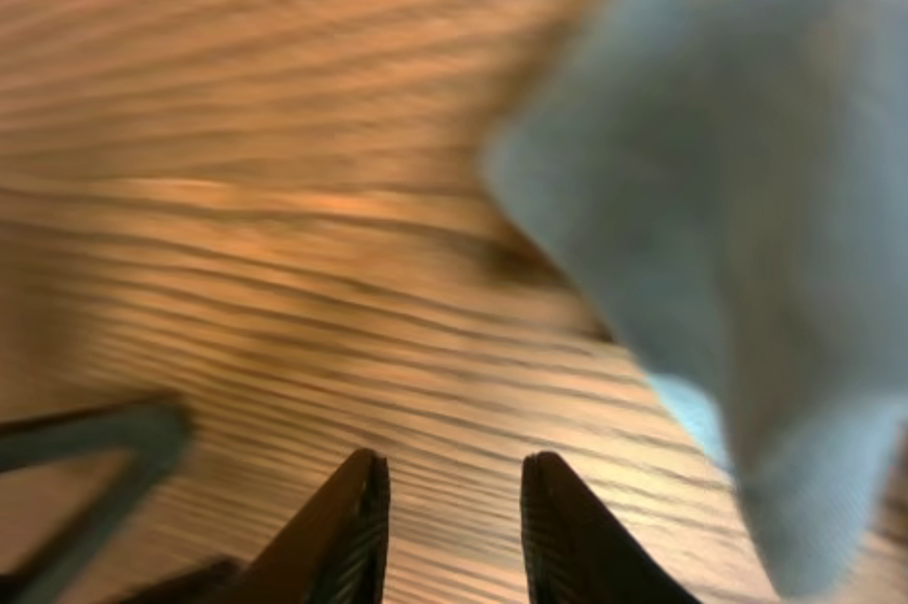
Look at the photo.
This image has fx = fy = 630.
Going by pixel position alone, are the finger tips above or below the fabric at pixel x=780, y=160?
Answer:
In the photo, the finger tips are below the fabric at pixel x=780, y=160.
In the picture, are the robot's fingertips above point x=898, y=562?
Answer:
Yes.
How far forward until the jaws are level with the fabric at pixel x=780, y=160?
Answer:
Along where the gripper points, the separation between its tips and the fabric is 2.4cm.
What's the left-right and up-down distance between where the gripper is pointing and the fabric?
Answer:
The in-plane displacement between the gripper axis and the fabric amounts to 5.2cm right and 4.4cm up.
